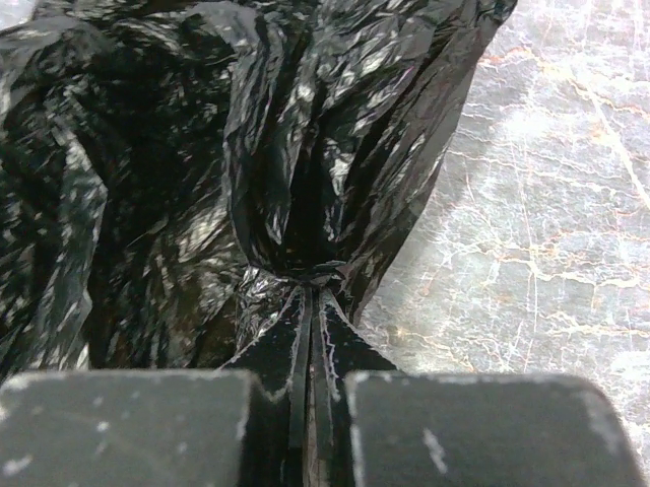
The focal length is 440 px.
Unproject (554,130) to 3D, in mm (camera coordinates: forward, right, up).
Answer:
(198, 103, 51)

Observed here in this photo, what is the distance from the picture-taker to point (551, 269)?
0.646 ft

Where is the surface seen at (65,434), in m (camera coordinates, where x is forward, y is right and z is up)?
(0.031, -0.019, -0.014)

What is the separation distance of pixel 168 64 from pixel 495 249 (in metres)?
0.156

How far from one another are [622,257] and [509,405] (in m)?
0.201

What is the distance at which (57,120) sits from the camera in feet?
0.514

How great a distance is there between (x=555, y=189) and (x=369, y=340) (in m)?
0.108

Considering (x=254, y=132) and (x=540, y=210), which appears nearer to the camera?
(x=254, y=132)

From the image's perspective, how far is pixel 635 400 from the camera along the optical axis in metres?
0.194

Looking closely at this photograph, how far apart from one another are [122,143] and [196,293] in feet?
0.214

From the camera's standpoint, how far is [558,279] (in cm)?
19.7

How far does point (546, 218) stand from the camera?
7.78 inches

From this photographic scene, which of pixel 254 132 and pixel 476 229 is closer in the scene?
pixel 254 132

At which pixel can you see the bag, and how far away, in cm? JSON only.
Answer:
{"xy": [143, 172], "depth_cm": 17.4}

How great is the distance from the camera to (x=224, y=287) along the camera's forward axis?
6.74 inches

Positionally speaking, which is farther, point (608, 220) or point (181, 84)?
point (608, 220)

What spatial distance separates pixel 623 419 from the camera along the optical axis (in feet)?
0.636

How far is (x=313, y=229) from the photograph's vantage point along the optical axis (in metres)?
0.137
